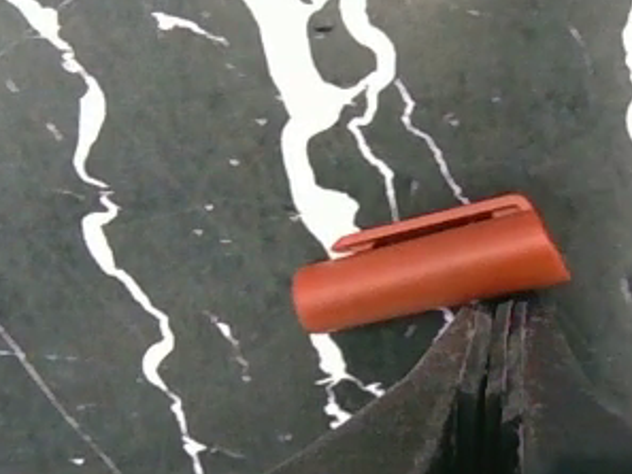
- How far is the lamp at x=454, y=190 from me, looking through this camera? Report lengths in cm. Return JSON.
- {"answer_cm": null}
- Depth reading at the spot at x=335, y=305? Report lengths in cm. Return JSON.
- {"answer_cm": 15}
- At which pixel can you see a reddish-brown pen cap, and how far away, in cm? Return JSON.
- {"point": [430, 264], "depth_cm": 14}
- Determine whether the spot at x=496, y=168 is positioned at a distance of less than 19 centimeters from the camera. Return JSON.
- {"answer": true}
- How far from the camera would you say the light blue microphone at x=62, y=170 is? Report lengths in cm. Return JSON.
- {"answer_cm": null}
